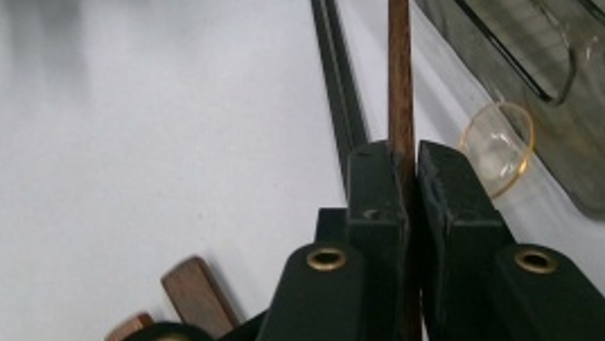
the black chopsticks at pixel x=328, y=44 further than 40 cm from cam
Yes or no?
No

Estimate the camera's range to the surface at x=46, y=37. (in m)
It's roughly 0.285 m from the lens.

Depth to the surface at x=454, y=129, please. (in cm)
The depth is 20.1 cm.

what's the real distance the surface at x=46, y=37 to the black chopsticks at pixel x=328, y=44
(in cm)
Estimated: 16.2 cm.

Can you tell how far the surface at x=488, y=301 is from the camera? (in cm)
7.1 cm from the camera.

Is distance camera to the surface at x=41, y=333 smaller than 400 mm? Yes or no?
Yes

